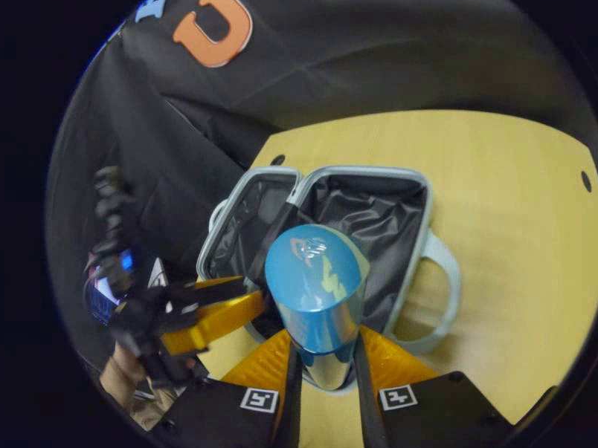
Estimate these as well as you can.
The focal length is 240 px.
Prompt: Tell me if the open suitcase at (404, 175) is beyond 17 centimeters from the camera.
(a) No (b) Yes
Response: b

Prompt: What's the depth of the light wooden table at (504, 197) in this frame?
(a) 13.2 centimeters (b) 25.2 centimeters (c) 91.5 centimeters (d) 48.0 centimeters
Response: b

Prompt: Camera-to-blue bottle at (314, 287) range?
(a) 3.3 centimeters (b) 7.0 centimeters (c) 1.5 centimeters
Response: b

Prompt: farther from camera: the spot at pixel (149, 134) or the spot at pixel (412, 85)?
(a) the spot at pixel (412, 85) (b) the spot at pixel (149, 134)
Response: b

